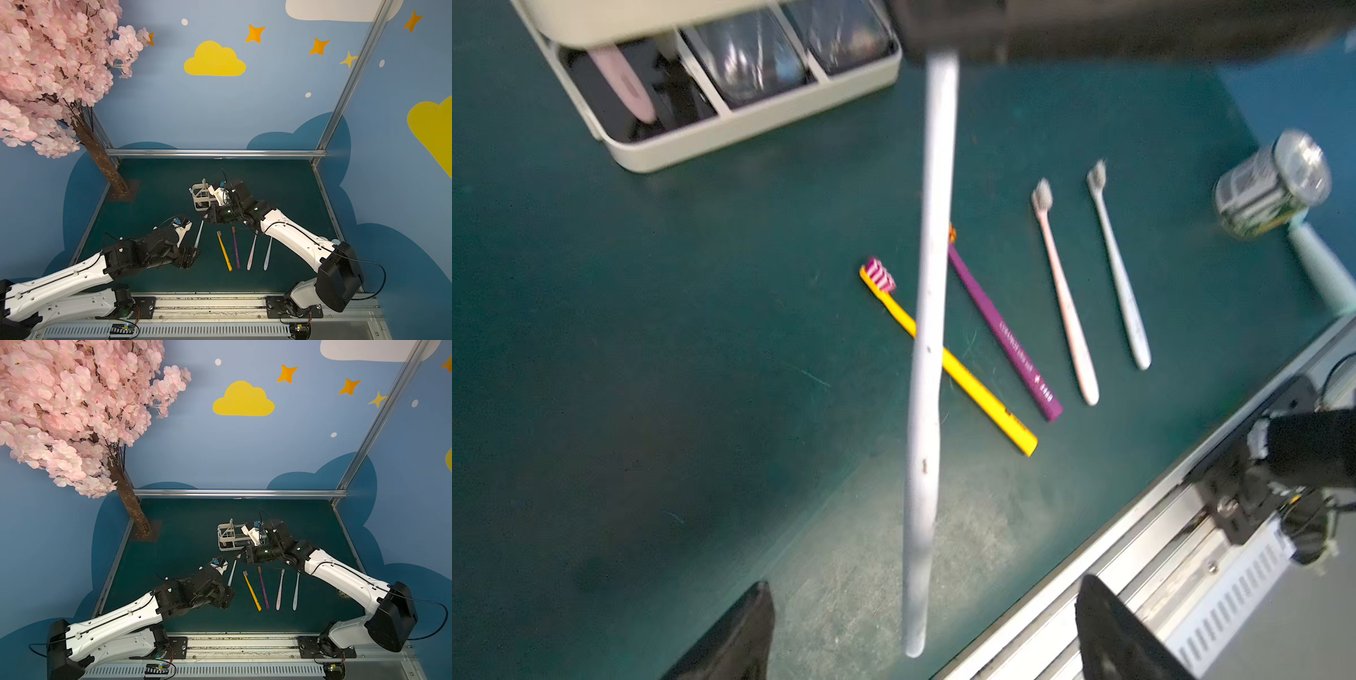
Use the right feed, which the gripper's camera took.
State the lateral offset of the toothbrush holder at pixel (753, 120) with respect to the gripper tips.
Around 11.5 centimeters left.

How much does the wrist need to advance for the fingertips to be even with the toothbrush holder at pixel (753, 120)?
The toothbrush holder at pixel (753, 120): 23.8 centimeters.

